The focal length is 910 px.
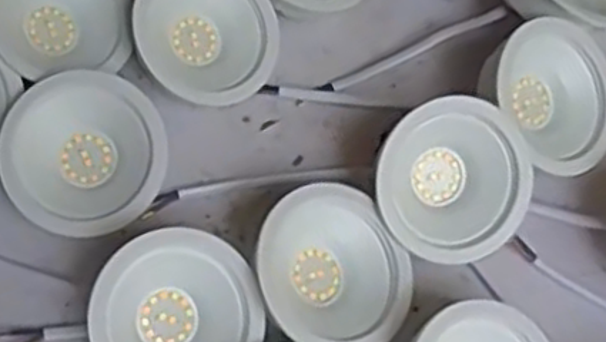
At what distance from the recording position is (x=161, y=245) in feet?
1.212

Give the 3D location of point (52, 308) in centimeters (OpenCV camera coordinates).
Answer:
(-10.9, 6.0, 38.8)

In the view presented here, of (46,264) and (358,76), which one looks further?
(358,76)

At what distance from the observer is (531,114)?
44.8cm

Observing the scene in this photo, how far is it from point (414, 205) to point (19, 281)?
0.583 ft

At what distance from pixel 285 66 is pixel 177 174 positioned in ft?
0.264

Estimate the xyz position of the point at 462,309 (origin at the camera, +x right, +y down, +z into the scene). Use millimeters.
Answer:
(65, 57, 379)

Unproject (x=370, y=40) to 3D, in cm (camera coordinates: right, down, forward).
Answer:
(3.4, -6.8, 47.3)

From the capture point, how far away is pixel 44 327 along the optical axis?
38.6cm

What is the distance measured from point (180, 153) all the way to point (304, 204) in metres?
0.075

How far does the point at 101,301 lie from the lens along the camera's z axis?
1.173 ft

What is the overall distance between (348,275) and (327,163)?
59 mm

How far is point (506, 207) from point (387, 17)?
12.3 cm

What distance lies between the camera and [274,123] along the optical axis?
44.1 cm

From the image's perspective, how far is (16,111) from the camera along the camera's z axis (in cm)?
38.9

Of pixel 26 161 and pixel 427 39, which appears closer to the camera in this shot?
pixel 26 161

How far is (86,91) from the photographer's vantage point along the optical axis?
39.9 centimetres

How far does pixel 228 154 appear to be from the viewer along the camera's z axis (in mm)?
433

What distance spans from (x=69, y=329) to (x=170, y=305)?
0.047 m

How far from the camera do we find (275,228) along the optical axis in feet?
1.245

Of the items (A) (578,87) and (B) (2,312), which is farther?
(A) (578,87)
